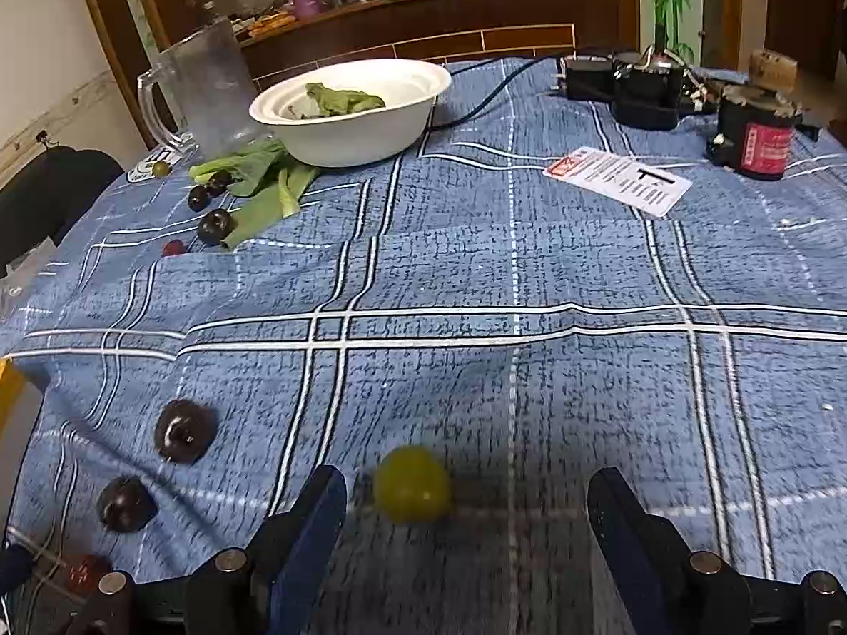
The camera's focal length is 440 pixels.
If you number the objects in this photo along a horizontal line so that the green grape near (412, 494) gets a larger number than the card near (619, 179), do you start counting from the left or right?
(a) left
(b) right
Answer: (b)
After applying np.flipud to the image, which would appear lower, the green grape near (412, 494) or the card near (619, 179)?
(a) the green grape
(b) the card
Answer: (b)
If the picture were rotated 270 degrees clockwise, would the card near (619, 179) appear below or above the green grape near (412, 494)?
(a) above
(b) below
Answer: (a)
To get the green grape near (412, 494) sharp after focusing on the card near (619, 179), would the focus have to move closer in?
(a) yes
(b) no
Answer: (a)
